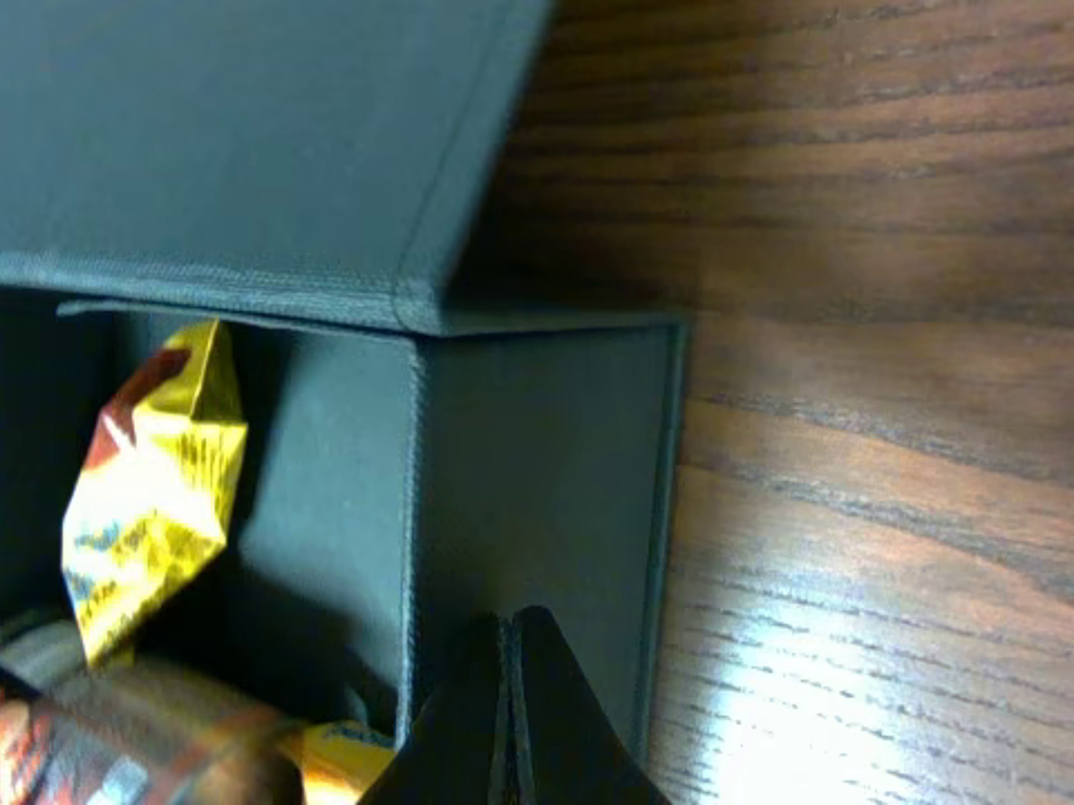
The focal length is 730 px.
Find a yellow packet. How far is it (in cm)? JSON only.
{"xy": [151, 506], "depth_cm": 19.1}
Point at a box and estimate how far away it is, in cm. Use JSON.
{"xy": [139, 166], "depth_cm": 11.3}
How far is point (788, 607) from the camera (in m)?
0.139
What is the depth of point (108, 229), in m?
0.109
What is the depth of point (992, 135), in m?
0.114
